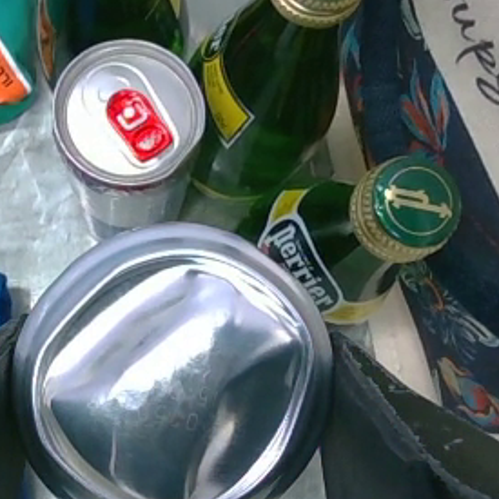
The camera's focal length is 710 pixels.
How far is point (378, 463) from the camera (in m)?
0.089
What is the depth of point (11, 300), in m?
0.331
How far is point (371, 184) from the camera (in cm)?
19.3
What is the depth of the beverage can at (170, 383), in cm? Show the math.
True span ≈ 5.4 cm
Edges: (53, 283), (290, 486)
Span in pixels = sqrt((290 - 53)^2 + (486 - 283)^2) = 312 px
Distance = focal length * true span / span in pixels = 710 * 5.4 / 312 = 12.3 cm
